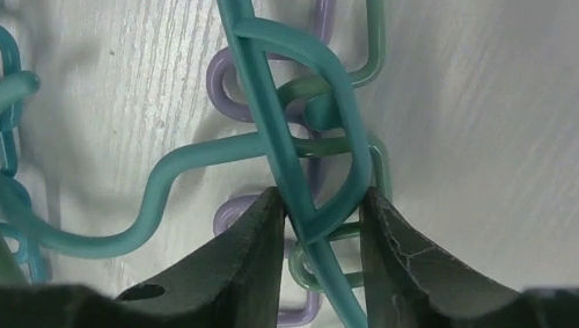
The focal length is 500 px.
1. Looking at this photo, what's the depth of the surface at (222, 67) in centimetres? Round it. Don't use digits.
Fourteen centimetres.
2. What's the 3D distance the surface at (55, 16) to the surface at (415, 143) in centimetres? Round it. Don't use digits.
Eleven centimetres.
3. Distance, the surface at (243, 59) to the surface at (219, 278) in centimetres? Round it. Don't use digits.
Six centimetres.
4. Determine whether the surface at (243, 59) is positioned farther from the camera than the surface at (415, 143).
Nope.
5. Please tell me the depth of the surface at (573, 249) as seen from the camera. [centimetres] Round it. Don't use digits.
Fifteen centimetres.
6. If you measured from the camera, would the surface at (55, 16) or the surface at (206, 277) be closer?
The surface at (206, 277).
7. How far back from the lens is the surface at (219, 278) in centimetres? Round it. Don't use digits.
Eight centimetres.
